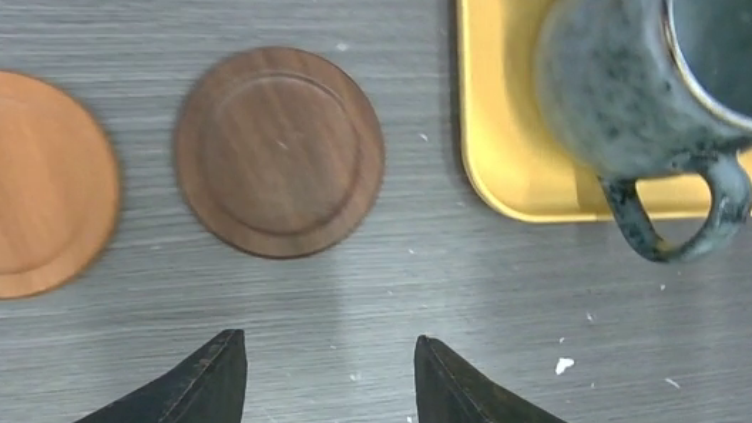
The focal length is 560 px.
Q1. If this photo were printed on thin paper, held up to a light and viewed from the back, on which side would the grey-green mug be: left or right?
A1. left

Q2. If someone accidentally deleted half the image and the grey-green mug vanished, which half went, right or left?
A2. right

